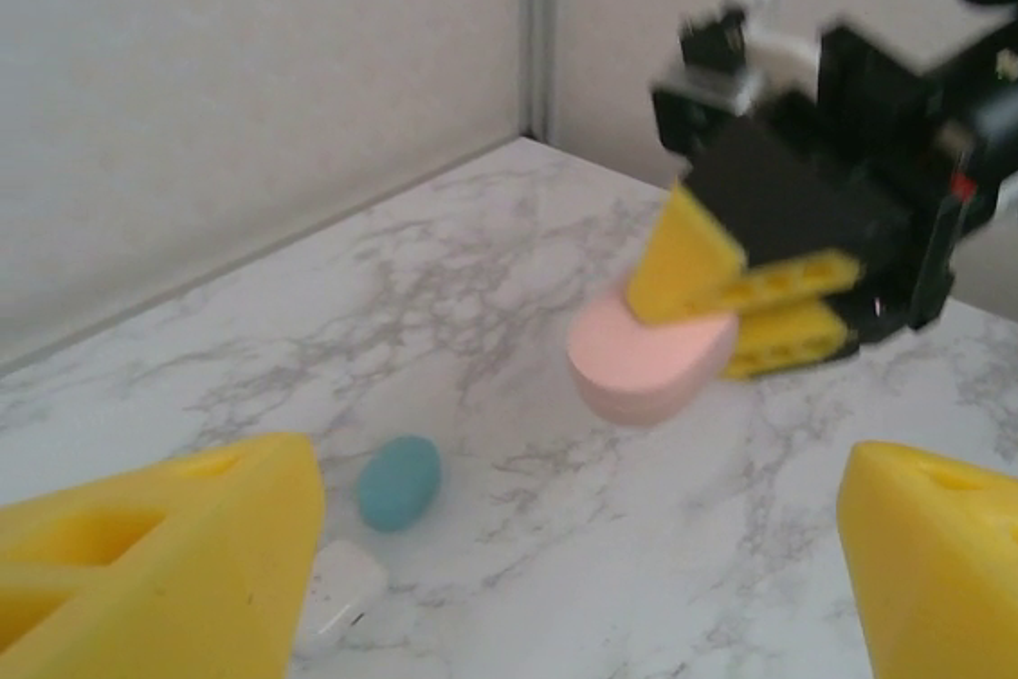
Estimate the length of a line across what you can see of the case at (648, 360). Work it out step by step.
Actual size: about 4.4 cm
Endpoints: (568, 335), (710, 380)
Apparent size = sqrt((710 - 568)^2 + (380 - 335)^2) = 149 px
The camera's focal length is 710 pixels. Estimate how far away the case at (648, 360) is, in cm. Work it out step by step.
Depth = focal length * actual size / apparent size = 710 * 4.4 / 149 = 21.0 cm
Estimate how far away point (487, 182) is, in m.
0.811
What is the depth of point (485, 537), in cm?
42.4
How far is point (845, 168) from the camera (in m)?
0.208
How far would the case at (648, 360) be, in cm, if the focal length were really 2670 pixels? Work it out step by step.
Depth = focal length * actual size / apparent size = 2670 * 4.4 / 149 = 78.8 cm
